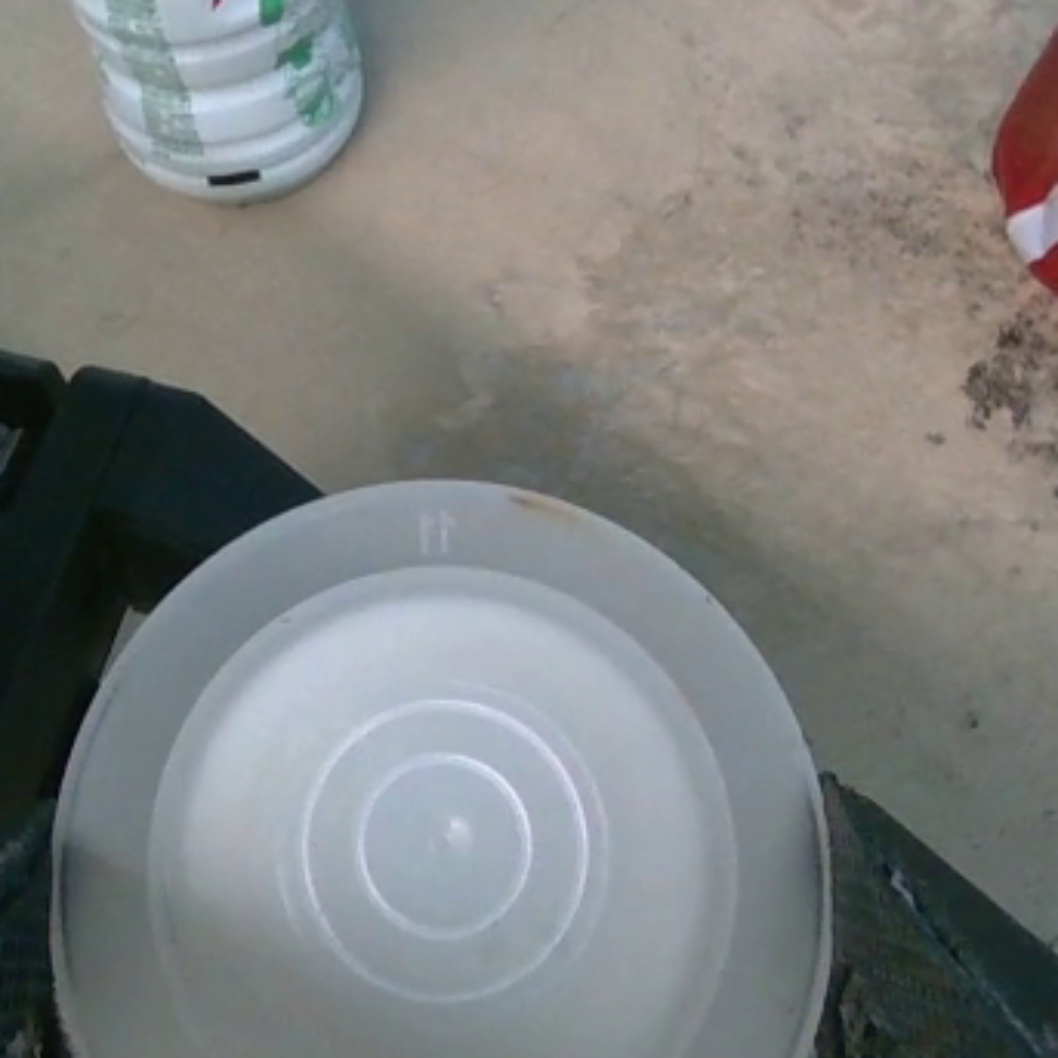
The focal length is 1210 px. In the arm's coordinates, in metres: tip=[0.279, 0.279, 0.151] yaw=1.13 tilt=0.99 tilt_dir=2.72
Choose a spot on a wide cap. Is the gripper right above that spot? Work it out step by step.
Wide cap: pixel (439, 874)
Going straight down, the gripper lands at: (447, 861)
Offset right in the picture: about 0.000 m
Offset up in the picture: about -0.002 m
Picture right, in the arm's axes = (cos(yaw), sin(yaw)) = (cos(1.13), sin(1.13)) = (0.427, 0.904)
Picture up, in the arm's axes = (-sin(yaw), cos(yaw)) = (-0.904, 0.427)
Move = offset right * picture right + offset up * picture up = 0.000 * (0.427, 0.904) + (-0.002) * (-0.904, 0.427) = (0.002, -0.001) m
New position = tip + move = (0.279, 0.279) + (0.002, -0.001) = (0.281, 0.278) m
Distance to move = sqrt(0.002^2 + (-0.001)^2) = 0.002 m
Lined up (within 0.02 m)? 0.002 < 0.02, so yes
